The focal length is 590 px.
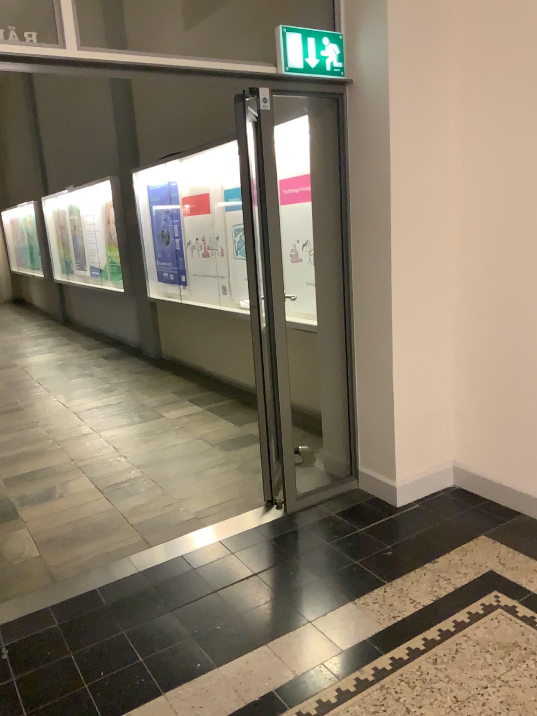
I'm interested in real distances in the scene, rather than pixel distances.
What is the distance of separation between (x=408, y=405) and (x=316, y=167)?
1.39 metres

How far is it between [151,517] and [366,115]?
2339 mm

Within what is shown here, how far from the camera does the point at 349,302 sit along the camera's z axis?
128 inches

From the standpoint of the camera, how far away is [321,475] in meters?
3.49

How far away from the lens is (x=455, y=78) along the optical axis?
287cm

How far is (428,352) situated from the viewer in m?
3.14

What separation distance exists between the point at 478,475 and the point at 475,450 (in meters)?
0.14

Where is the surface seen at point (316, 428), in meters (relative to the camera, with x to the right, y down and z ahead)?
(0.35, 0.56, 4.25)

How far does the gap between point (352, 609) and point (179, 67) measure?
2314 millimetres

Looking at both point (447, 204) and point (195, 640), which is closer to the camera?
point (195, 640)

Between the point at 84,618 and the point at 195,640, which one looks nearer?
the point at 195,640

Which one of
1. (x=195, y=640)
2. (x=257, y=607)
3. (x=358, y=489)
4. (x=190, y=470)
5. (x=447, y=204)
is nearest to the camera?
(x=195, y=640)

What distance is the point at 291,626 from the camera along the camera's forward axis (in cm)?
223

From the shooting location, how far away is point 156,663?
2.09m

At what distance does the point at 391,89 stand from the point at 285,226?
5.09ft

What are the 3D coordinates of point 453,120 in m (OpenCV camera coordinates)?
(0.93, -1.15, 2.93)

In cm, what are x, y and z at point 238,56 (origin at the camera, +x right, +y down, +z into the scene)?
(-24, -236, 472)

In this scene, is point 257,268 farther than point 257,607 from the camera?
Yes

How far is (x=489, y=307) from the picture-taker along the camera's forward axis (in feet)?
9.68

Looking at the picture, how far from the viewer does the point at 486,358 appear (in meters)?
3.01

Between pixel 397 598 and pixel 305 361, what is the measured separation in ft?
7.57

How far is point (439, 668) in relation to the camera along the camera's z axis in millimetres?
1980

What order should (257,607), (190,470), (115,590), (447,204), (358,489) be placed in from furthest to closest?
(190,470)
(358,489)
(447,204)
(115,590)
(257,607)
